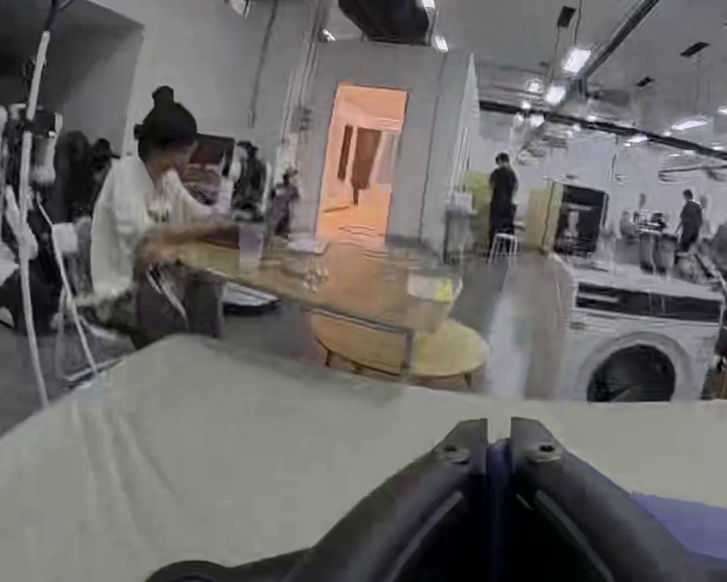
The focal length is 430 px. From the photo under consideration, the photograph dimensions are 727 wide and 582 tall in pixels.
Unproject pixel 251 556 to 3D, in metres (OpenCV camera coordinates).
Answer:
(-0.177, 0.363, 0.522)

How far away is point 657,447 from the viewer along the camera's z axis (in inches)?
30.79

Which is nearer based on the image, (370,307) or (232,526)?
(232,526)

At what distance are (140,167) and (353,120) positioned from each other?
17.049 ft

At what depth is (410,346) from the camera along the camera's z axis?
1393 mm

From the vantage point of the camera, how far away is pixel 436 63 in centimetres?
564.7

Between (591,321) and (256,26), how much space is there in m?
6.189

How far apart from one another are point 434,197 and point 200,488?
591.7 centimetres

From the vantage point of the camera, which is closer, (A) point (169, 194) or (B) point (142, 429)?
(B) point (142, 429)

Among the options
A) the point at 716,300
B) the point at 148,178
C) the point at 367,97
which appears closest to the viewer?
the point at 716,300

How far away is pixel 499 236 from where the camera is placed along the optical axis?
620.2 cm

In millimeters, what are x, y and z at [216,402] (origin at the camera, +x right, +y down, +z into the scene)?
(-330, 243, 908)

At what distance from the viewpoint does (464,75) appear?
5.626 meters

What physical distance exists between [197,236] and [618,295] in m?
1.449

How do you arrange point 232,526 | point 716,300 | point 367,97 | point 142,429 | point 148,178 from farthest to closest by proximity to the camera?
point 367,97
point 148,178
point 716,300
point 142,429
point 232,526

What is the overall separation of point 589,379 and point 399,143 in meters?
5.405

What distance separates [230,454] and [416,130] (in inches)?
233.93

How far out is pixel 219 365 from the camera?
3.560 ft

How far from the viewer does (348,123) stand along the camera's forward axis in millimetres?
6173

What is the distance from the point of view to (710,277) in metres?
1.304

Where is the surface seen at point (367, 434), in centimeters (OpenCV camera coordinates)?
(-0.3, 29.8, 87.3)

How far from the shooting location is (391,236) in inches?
253.13

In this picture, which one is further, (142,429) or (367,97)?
(367,97)
